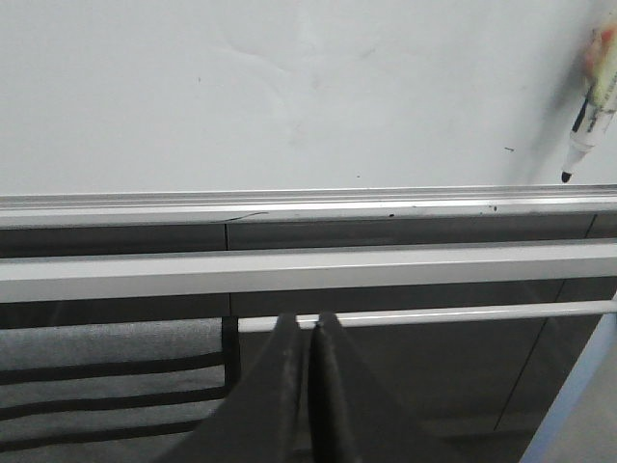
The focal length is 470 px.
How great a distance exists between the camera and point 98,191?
256 millimetres

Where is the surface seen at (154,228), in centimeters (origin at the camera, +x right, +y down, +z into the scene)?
(-8.9, 0.9, 27.3)

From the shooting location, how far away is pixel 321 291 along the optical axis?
1.060 ft

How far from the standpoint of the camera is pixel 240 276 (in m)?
0.296

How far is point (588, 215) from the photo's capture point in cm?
30.7

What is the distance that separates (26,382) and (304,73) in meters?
0.282

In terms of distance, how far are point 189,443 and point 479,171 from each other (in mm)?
249

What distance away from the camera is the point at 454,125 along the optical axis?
257 mm

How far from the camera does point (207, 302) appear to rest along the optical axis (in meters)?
0.318

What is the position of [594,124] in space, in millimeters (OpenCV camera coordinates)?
(142, -43, 239)

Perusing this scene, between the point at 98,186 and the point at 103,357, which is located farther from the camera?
the point at 103,357

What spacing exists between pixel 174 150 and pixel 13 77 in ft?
0.249

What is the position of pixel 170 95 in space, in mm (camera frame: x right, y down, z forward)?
(-67, -56, 229)

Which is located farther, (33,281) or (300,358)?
(33,281)

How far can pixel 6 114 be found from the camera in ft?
0.740

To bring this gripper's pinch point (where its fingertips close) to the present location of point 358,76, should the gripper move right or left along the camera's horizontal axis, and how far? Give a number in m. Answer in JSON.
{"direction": "right", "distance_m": 0.025}

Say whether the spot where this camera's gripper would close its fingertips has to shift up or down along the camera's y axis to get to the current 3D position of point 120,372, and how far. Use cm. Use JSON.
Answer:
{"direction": "down", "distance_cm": 7.9}

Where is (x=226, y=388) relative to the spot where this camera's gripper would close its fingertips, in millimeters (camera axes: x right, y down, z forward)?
(-62, 99, 243)

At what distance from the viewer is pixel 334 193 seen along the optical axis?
27.4 cm

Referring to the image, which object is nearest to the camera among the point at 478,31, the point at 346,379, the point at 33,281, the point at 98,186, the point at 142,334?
the point at 346,379

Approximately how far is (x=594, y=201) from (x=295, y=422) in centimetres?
29.0

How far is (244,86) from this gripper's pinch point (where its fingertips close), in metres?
0.151

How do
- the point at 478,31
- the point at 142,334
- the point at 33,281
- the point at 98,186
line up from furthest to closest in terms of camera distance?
the point at 142,334
the point at 33,281
the point at 98,186
the point at 478,31

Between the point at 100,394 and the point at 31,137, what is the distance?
20.1 centimetres

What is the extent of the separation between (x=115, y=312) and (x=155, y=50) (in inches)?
7.09

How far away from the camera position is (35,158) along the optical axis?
0.240 metres

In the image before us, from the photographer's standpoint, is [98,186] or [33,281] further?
[33,281]
